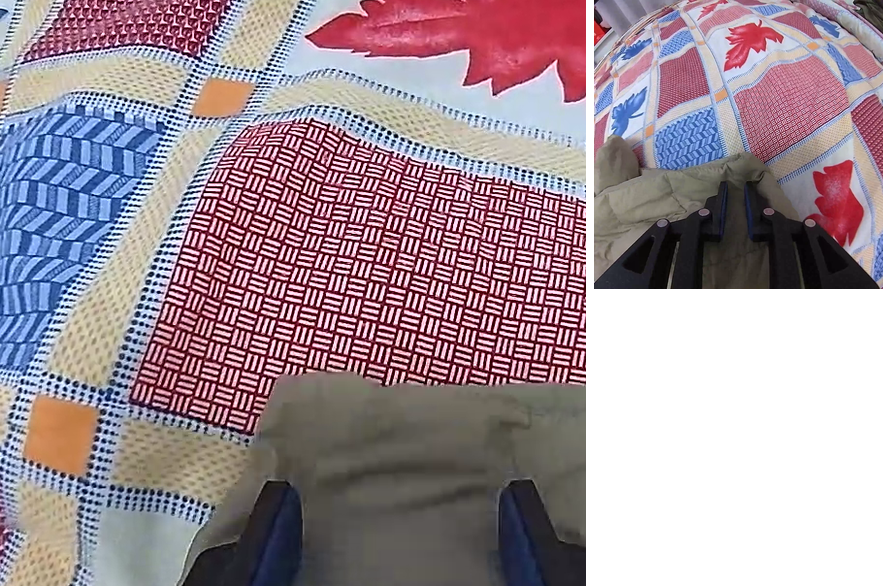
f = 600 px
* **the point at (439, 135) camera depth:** 0.186 m.
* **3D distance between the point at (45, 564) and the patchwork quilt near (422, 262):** 0.136 m.
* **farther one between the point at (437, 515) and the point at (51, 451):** The point at (51, 451).
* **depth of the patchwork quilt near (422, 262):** 0.163 m.
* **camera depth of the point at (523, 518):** 0.095 m.
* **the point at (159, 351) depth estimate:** 0.153 m.
